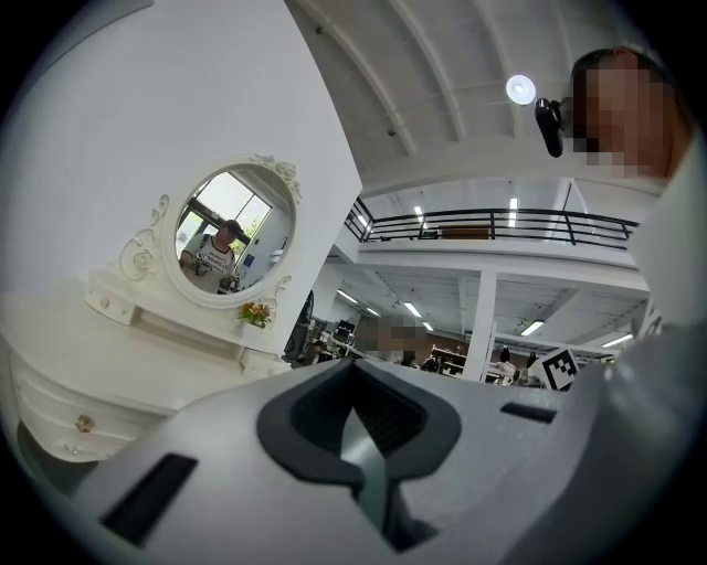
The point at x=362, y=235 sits 381.9 centimeters from the camera.
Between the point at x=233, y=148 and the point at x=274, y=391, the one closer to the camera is the point at x=274, y=391.
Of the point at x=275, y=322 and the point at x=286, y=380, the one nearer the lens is the point at x=286, y=380.
